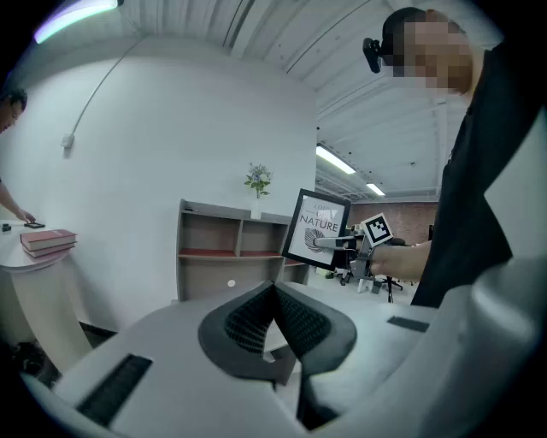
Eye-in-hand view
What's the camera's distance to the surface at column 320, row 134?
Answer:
Roughly 202.2 cm
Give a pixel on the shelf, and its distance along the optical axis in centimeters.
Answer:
column 232, row 248, 78.1 cm
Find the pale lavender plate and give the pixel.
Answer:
No pale lavender plate in view, so I can't say.
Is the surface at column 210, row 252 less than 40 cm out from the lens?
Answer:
No
